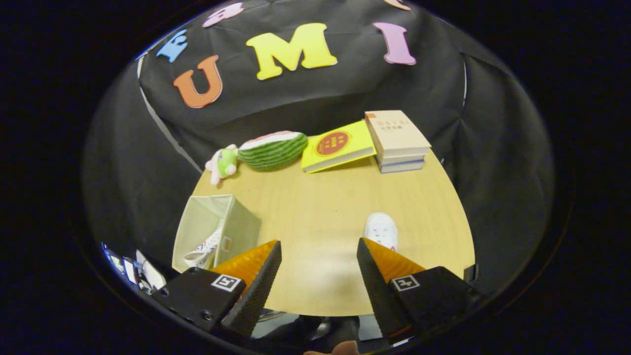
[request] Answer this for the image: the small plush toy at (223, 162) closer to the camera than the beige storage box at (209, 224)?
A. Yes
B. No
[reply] B
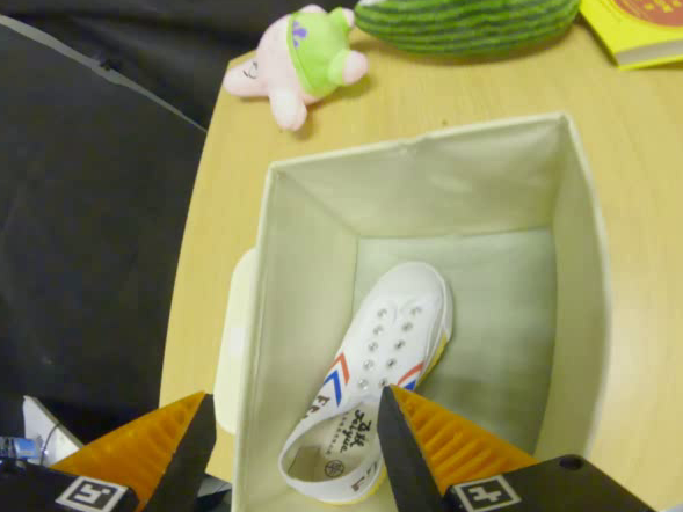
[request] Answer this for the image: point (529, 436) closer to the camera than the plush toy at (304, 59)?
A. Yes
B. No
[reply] A
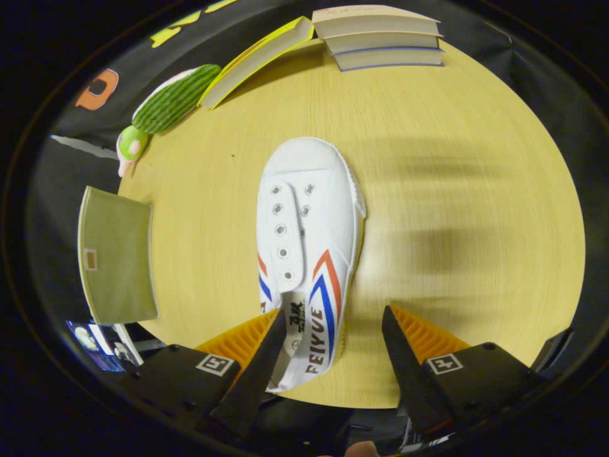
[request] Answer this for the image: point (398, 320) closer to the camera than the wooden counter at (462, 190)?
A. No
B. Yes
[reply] B
